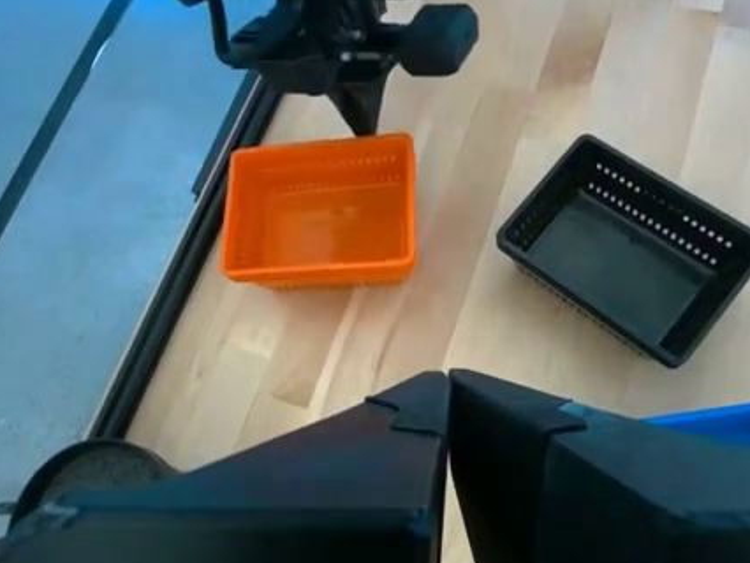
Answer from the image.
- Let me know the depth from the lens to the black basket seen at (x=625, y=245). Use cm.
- ~48.5 cm.
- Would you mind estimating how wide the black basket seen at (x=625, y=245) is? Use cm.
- ~16.4 cm.
